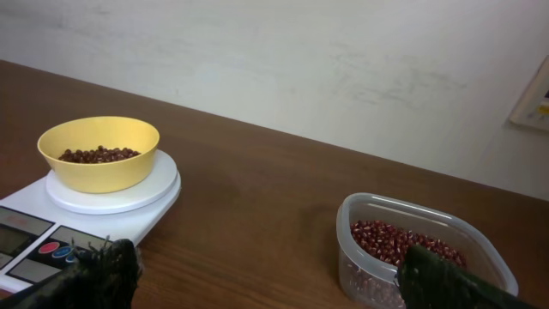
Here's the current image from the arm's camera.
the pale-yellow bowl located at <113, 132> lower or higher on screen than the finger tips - Higher
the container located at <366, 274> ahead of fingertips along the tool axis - 10.8 cm
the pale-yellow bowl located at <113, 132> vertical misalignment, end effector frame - 5.6 cm down
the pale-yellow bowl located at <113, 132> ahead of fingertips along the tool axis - 27.3 cm
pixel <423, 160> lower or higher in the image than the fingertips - Higher
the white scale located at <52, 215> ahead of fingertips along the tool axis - 16.0 cm
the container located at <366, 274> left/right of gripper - Right
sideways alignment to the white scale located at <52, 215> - 22.8 cm left
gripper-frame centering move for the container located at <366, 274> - 8.3 cm right, 12.8 cm down
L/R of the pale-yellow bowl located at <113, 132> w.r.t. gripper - Left
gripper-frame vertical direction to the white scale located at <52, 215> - Down
